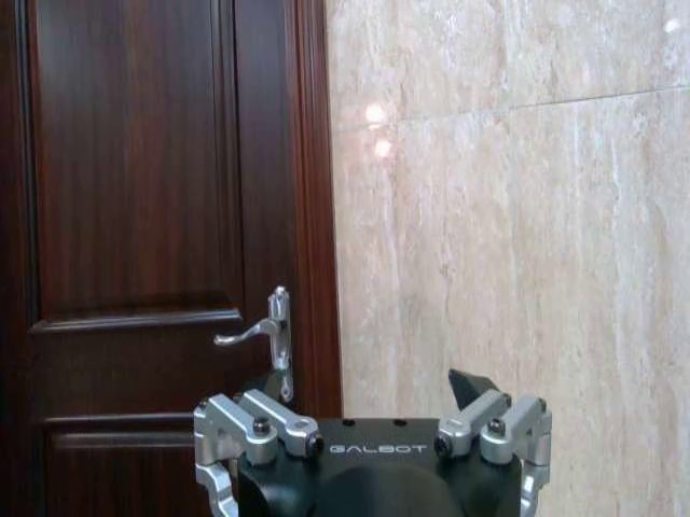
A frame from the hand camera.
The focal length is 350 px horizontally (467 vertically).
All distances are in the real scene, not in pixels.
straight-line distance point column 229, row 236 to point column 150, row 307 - 0.186 metres.
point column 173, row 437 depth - 0.646 metres.
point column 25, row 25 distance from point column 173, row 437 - 0.668 metres.
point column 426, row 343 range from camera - 0.490 metres.
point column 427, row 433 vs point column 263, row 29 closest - Point column 427, row 433.
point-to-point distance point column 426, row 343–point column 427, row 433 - 0.362 metres.
